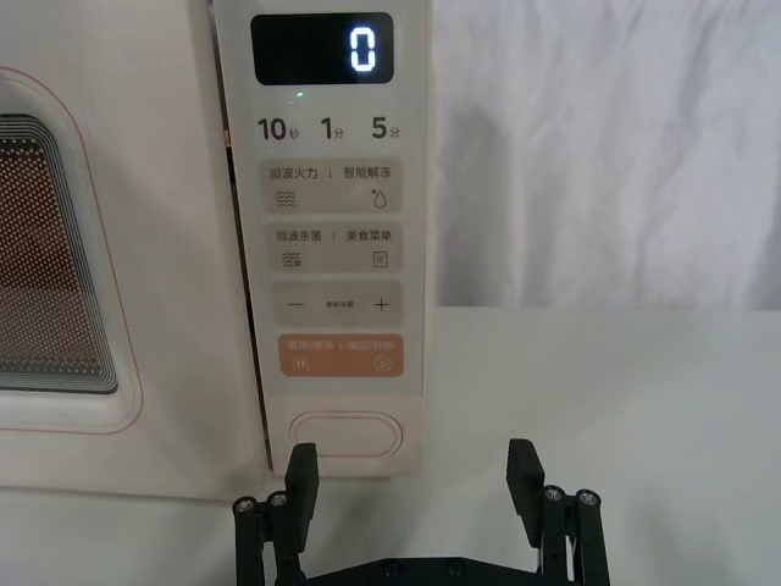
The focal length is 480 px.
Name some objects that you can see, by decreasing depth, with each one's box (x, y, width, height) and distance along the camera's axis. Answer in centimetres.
- white curtain: [434, 0, 347, 309]; 51.1 cm
- white microwave oven: [0, 0, 430, 499]; 21.3 cm

